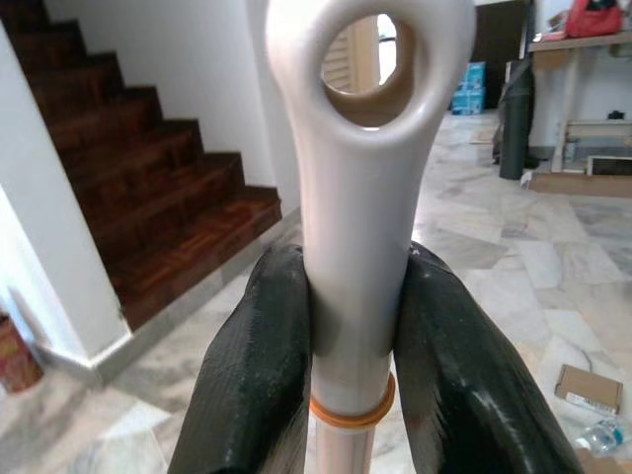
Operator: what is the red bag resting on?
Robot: the red bag is on top of the table at the back right.
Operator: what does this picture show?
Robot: a gripper with black fingers holds up a pale rod with a hole in its end, in a room with a marble-look floor and dark wooden stairs.
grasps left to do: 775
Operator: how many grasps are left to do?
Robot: 775 grasps
Operator: Find the distance between pixel (415,106) and the camera. [mm]
Robot: 60 millimetres
Operator: How far does the camera sit from the point located at (358,246)? [mm]
Robot: 70 millimetres
